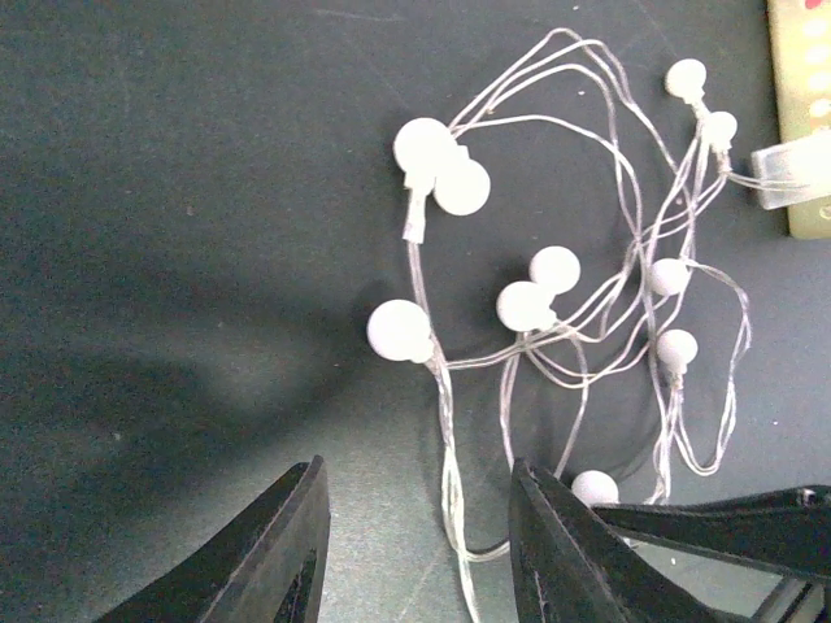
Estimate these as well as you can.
Please say distance from gripper finger tip until the white bulb at (x=555, y=266). (in inches) Tell me briefly. Answer: 4 in from the fingertips.
